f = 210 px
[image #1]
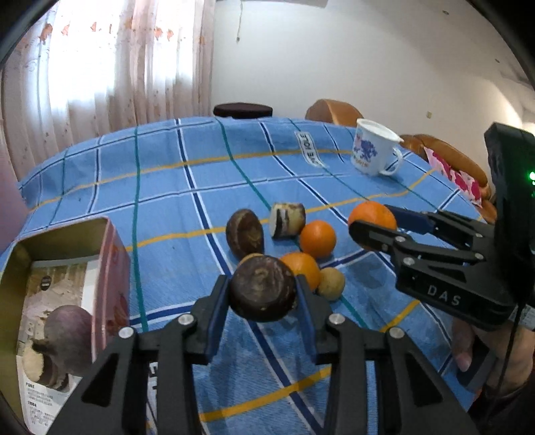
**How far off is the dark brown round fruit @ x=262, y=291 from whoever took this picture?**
104 mm

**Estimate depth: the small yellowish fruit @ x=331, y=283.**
146 mm

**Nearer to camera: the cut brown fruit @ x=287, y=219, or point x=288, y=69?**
the cut brown fruit @ x=287, y=219

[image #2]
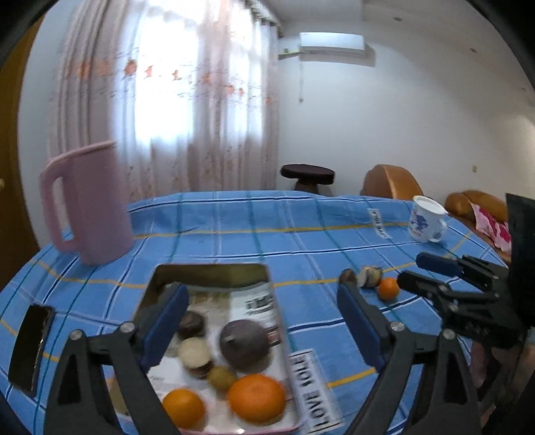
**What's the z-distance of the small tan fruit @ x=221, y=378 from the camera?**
137 mm

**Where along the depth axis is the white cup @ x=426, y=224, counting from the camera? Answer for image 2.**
381 mm

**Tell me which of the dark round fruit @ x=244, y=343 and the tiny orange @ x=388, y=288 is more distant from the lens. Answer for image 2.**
the tiny orange

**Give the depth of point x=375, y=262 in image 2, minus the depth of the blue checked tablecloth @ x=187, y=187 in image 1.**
78 mm

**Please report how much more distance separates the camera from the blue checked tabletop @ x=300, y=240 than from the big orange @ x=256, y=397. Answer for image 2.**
280 mm

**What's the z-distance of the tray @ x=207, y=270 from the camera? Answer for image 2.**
259 mm

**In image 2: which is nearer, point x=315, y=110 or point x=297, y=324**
point x=297, y=324

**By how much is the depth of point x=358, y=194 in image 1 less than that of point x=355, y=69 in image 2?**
1440 mm

